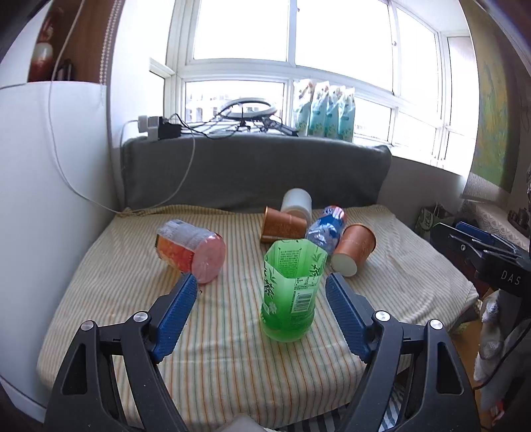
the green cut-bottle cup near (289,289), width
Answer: Roughly 5.4 centimetres.
